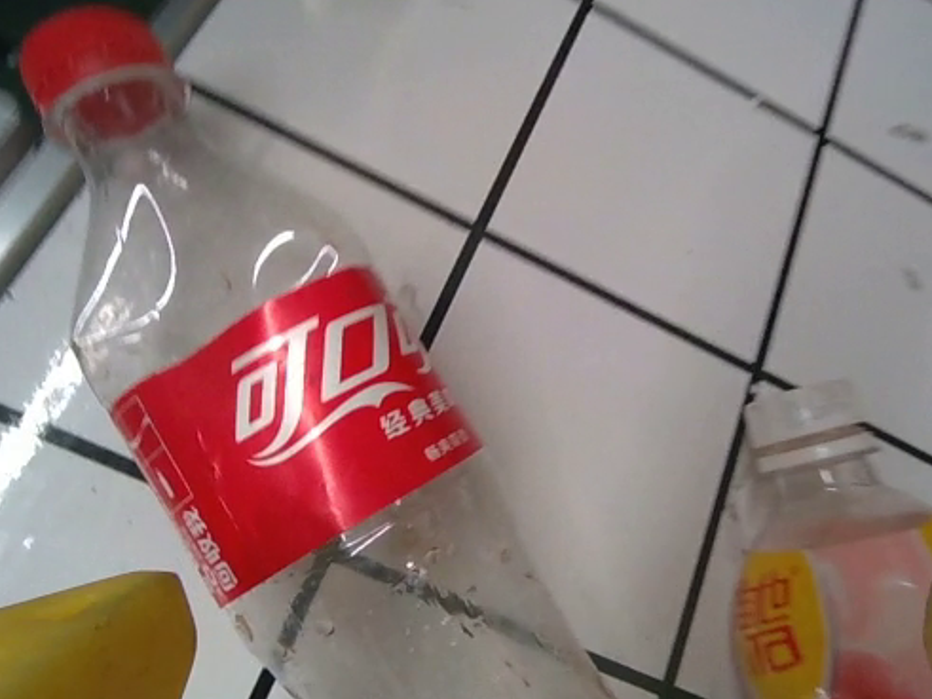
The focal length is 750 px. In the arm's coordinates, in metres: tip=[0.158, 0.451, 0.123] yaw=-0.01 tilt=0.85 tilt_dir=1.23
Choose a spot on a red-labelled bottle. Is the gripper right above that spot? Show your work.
Red-labelled bottle: pixel (314, 435)
Going straight down, the gripper lands at: (445, 597)
Error right in the image ≈ -0.028 m
Error up in the image ≈ 0.029 m
Image right, in the arm's axes = (cos(yaw), sin(yaw)) = (cos(-0.01), sin(-0.01)) = (1.000, -0.010)
Image up, in the arm's axes = (-sin(yaw), cos(yaw)) = (0.010, 1.000)
Move = error right · image right + error up · image up = -0.028 · (1.000, -0.010) + 0.029 · (0.010, 1.000) = (-0.028, 0.029) m
Target = tip + move = (0.158, 0.451) + (-0.028, 0.029) = (0.130, 0.480) m
Distance to move = √((-0.028)² + 0.029²) = 0.040 m
Lined up (within 0.02 m)? 0.040 ≥ 0.02, so no
